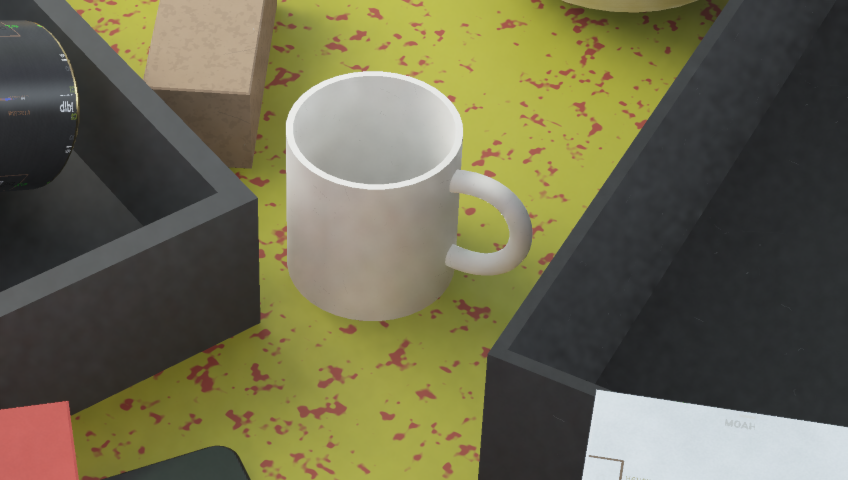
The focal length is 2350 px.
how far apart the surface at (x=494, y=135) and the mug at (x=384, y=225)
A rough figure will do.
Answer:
The distance of the surface at (x=494, y=135) from the mug at (x=384, y=225) is about 146 millimetres.
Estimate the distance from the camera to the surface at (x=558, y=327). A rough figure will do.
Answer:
The surface at (x=558, y=327) lies at roughly 912 millimetres from the camera.
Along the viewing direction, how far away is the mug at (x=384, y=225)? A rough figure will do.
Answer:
The mug at (x=384, y=225) appears at a camera distance of 989 millimetres.
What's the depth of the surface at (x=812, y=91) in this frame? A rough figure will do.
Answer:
Looking through the camera, the surface at (x=812, y=91) is about 1145 millimetres away.
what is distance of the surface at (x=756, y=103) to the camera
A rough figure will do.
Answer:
The picture puts the surface at (x=756, y=103) at a depth of 1106 millimetres.
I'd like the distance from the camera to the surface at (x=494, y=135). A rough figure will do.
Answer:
The surface at (x=494, y=135) is at a depth of 1119 millimetres.
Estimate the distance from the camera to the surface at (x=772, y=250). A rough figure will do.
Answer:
The distance between the lens and the surface at (x=772, y=250) is 1065 millimetres.
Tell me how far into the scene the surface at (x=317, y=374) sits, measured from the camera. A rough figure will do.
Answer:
The range from the camera to the surface at (x=317, y=374) is 1006 millimetres.
